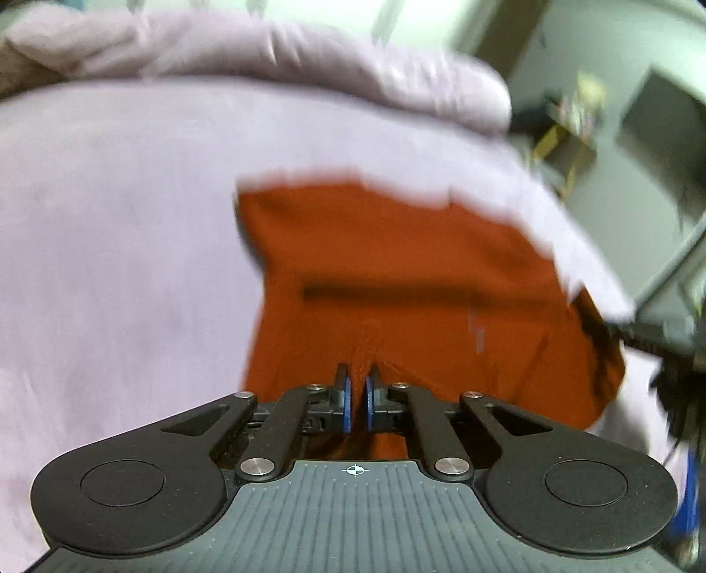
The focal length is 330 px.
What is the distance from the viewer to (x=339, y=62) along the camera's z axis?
657mm

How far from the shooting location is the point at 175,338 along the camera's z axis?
0.223 m

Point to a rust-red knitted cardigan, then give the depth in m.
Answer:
[398,272], 0.335 m

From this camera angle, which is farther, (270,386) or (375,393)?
(270,386)

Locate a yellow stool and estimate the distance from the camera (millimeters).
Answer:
[571,140], 1852 millimeters

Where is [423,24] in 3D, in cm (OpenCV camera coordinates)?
(44.7, -171.2, 156.0)

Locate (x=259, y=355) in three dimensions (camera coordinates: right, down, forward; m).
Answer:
(-0.068, 0.046, 0.228)

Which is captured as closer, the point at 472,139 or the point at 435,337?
the point at 435,337

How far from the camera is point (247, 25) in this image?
567mm

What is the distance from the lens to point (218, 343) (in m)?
0.234

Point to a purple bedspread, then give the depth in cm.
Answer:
(109, 220), 26.8 cm

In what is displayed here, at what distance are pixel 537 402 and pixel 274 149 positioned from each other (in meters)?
0.468

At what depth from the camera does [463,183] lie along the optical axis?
0.583m

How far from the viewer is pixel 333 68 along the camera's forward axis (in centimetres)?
66.8

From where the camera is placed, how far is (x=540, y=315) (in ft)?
1.232

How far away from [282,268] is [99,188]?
257 millimetres

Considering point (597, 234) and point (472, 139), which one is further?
point (597, 234)

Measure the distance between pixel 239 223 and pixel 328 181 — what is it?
144 millimetres

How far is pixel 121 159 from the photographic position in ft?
1.095

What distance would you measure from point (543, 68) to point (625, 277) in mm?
1960
